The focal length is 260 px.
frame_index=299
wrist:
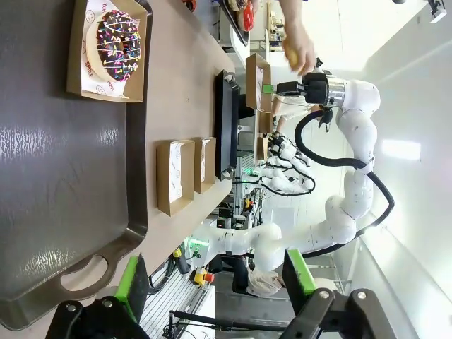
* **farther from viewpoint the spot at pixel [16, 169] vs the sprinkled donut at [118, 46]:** sprinkled donut at [118, 46]
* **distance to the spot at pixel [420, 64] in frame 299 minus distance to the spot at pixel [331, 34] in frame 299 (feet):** -6
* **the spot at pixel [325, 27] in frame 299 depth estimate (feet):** 12
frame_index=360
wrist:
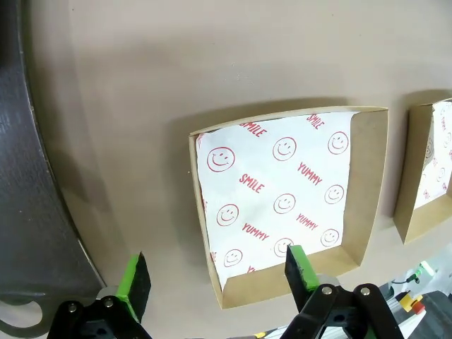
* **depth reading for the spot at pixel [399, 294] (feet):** 2
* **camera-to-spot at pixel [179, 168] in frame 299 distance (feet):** 2
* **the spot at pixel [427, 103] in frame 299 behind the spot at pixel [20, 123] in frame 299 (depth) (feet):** 6
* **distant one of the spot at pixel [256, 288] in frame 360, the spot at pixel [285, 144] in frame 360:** spot at pixel [256, 288] in frame 360
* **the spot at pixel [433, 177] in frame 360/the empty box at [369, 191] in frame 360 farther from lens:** spot at pixel [433, 177] in frame 360
